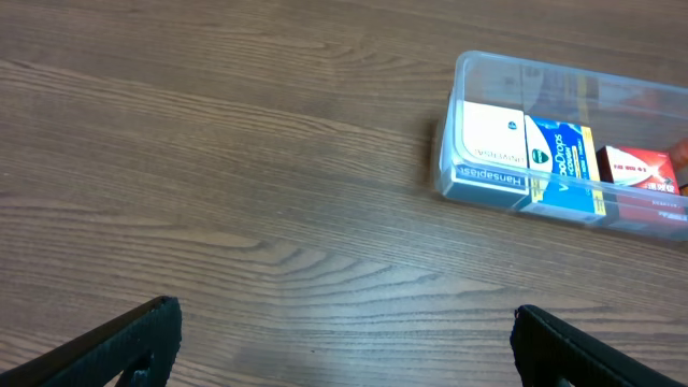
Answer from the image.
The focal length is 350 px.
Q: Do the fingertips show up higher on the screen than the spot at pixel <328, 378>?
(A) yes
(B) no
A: A
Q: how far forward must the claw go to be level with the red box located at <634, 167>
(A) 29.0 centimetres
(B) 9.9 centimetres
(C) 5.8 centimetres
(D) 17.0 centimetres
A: A
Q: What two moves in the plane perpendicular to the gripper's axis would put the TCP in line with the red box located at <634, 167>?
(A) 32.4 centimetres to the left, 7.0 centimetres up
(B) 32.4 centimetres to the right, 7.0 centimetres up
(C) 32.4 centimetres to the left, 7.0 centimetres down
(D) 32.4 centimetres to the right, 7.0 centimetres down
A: D
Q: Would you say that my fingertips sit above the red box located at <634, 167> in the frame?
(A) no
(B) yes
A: A
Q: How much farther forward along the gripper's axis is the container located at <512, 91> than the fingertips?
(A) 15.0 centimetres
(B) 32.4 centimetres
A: B
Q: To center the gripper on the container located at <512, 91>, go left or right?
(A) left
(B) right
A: B
